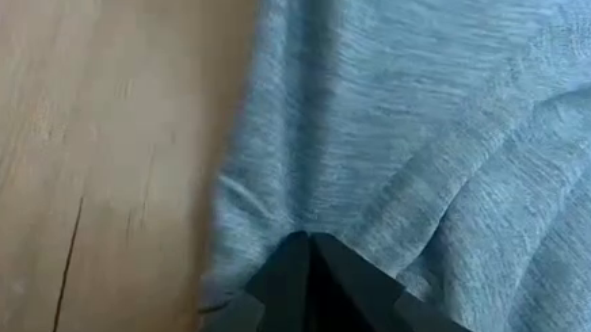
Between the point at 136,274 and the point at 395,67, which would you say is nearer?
the point at 136,274

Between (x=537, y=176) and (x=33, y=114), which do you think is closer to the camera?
(x=33, y=114)

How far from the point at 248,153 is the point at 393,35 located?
0.056 meters

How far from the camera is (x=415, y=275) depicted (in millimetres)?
111

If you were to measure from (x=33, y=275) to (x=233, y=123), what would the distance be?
0.177 feet

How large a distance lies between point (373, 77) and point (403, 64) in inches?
0.44

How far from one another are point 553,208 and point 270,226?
0.084 meters

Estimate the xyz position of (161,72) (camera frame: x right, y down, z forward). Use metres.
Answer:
(-0.032, -0.022, 0.103)

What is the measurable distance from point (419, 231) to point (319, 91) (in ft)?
0.141

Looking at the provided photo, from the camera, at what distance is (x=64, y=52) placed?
9.6 centimetres

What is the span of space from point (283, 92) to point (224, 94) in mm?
15

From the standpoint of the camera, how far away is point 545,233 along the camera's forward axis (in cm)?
12.6

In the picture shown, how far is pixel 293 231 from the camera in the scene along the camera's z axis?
10.4cm

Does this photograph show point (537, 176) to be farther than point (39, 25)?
Yes

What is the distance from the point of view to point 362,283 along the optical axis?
0.253 ft

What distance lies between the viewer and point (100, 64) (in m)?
0.098

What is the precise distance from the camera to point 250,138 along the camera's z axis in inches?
4.03

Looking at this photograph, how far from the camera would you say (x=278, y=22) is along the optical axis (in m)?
0.113

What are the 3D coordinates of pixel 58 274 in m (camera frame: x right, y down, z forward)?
(-0.049, 0.022, 0.087)

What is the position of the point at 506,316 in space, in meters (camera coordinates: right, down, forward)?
(0.055, 0.039, 0.117)

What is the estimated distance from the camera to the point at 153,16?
105 millimetres
